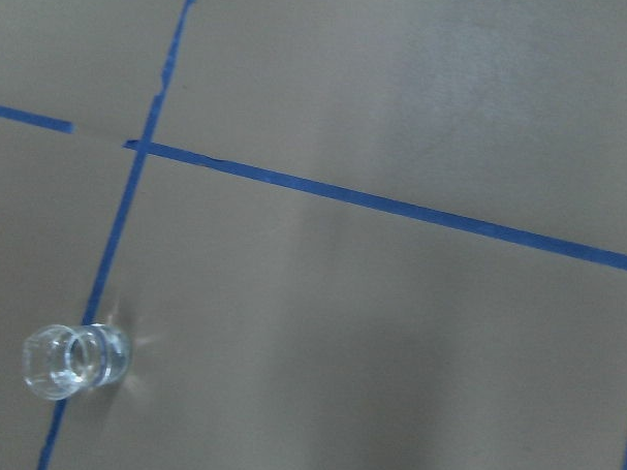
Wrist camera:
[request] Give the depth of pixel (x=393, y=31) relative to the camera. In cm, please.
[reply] Looking through the camera, pixel (x=393, y=31) is about 37.5 cm away.
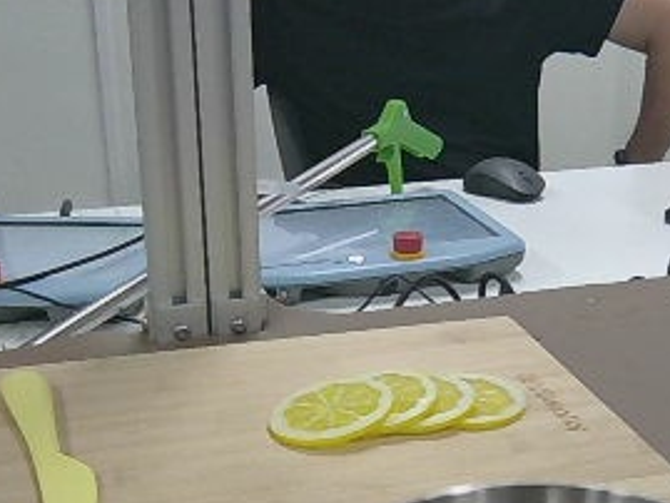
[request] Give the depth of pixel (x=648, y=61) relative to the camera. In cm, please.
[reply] Looking through the camera, pixel (x=648, y=61) is about 164.8 cm away.
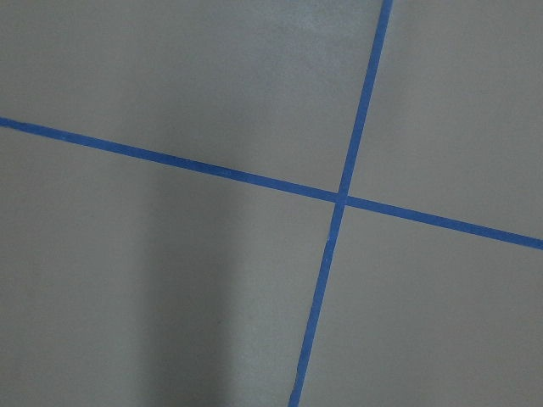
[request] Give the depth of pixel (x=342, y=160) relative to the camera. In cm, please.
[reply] Looking through the camera, pixel (x=342, y=160) is about 39.9 cm away.
